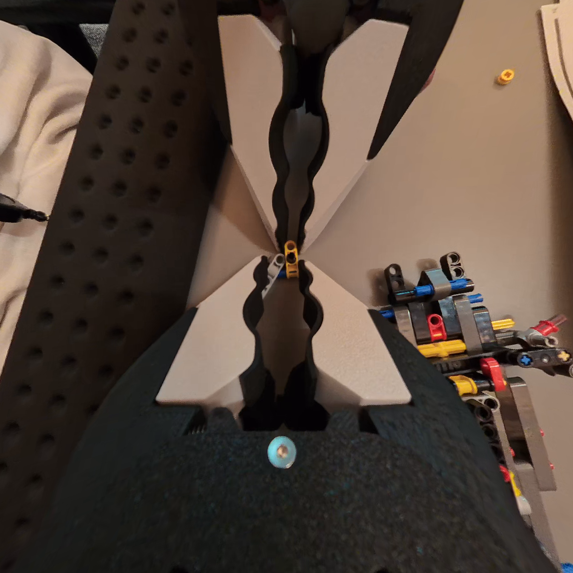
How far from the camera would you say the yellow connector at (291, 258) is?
6.0 inches

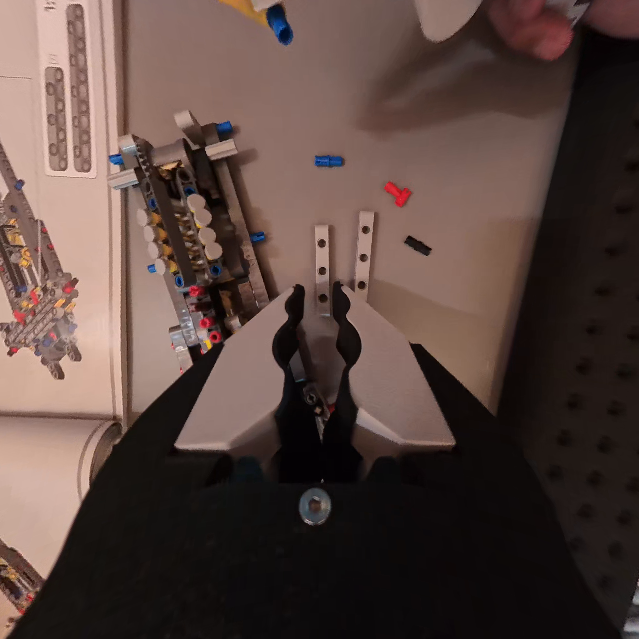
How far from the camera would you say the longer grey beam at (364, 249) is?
6.2 inches

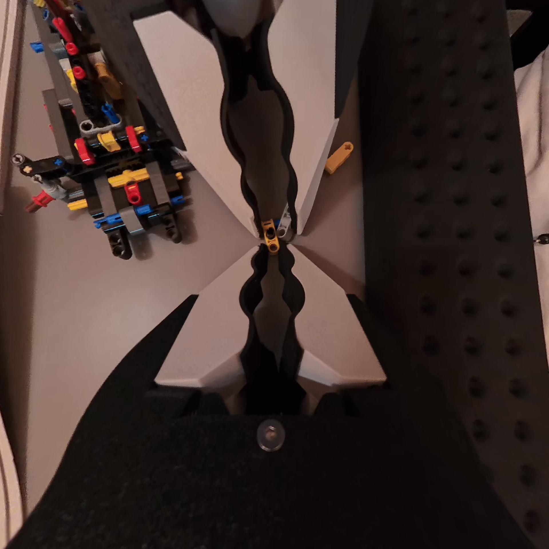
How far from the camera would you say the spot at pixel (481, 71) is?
5.9 inches

